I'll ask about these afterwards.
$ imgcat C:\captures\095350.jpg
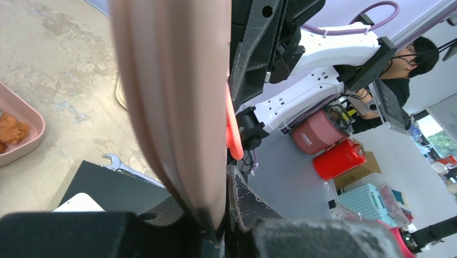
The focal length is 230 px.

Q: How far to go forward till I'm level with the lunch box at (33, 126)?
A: Looks like 16.1 centimeters.
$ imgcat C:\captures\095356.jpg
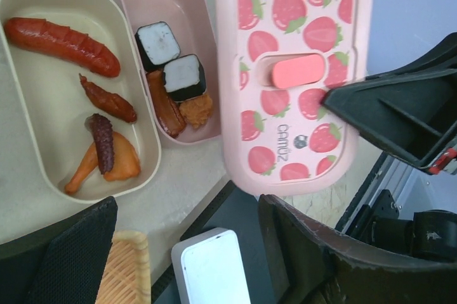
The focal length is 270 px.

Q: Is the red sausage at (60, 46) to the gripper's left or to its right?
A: The answer is left.
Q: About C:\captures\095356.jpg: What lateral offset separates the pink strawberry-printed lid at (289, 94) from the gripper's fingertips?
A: 6.5 centimeters right or so.
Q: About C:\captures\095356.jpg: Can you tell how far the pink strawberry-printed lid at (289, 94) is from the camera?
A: Maybe 18.6 centimeters.
